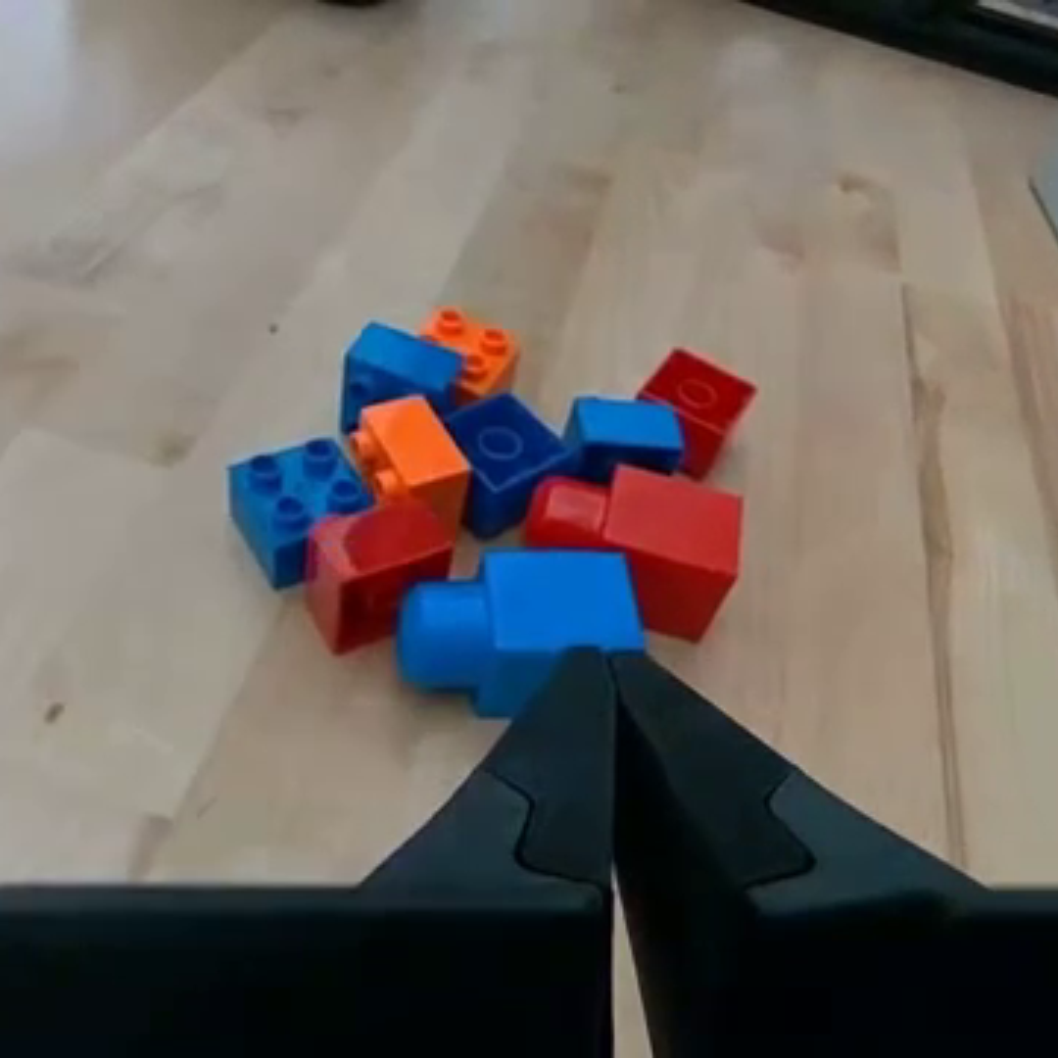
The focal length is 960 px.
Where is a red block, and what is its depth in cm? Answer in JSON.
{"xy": [374, 548], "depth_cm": 23.6}
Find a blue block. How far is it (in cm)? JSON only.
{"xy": [545, 603], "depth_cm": 23.4}
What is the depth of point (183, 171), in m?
0.376
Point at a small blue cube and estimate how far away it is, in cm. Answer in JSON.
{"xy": [624, 430], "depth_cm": 28.0}
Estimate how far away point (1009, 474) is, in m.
0.356
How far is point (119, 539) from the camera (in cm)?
25.8
